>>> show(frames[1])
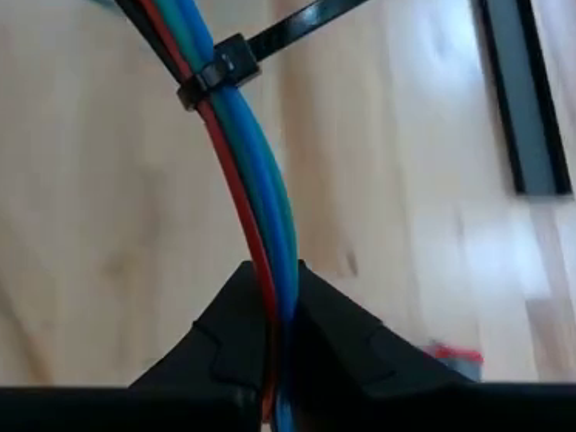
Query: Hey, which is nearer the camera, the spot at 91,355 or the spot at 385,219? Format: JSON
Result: {"result": "spot at 91,355"}
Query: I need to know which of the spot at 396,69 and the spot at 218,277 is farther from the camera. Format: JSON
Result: {"result": "spot at 396,69"}
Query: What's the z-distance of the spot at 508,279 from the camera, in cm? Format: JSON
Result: {"result_cm": 38.3}
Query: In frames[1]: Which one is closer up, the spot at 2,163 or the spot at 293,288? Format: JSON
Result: {"result": "spot at 293,288"}
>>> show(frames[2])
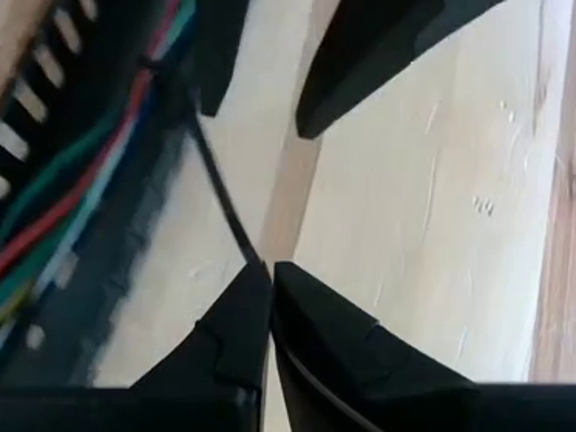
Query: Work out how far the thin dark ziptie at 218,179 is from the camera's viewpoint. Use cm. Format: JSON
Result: {"result_cm": 18.0}
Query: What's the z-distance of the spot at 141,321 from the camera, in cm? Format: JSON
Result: {"result_cm": 16.4}
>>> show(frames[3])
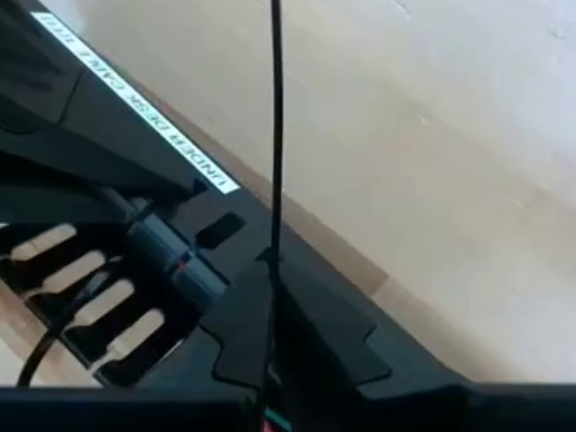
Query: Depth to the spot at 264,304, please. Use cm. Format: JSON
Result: {"result_cm": 8.3}
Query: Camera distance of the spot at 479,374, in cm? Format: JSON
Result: {"result_cm": 15.4}
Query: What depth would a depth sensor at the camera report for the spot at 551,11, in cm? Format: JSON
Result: {"result_cm": 13.0}
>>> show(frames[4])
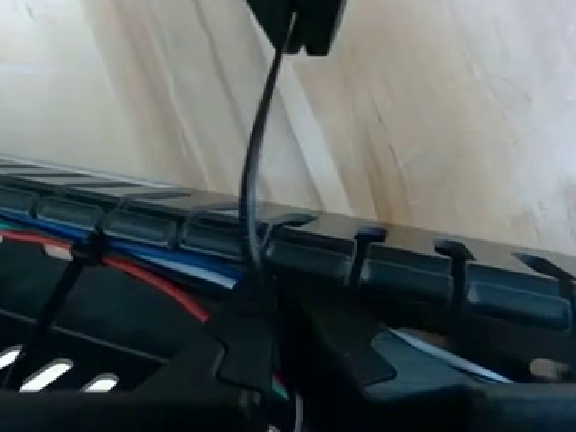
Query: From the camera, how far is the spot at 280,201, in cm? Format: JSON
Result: {"result_cm": 11.5}
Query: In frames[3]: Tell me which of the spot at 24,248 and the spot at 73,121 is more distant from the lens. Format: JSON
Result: {"result": "spot at 24,248"}
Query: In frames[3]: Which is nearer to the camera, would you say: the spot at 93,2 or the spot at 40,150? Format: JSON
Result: {"result": "spot at 40,150"}
